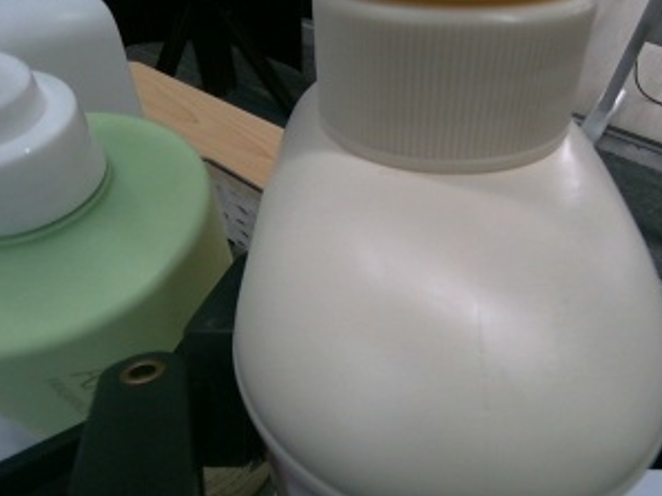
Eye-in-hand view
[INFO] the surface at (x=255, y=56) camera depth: 1.384 metres
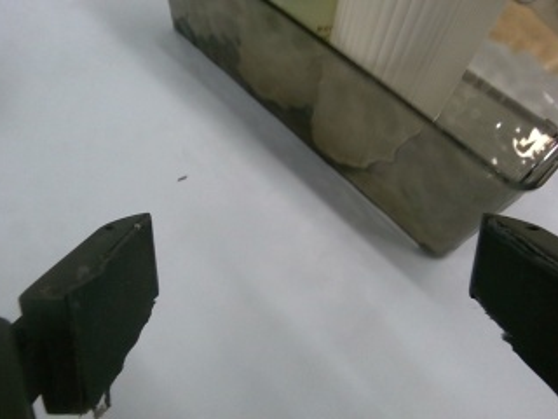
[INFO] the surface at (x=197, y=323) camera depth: 0.185 metres
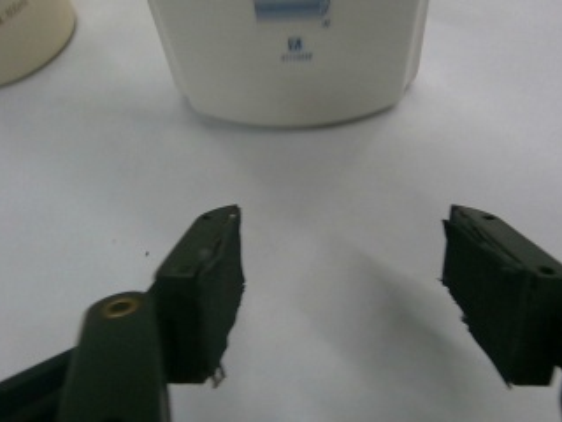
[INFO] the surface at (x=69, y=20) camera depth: 0.198 metres
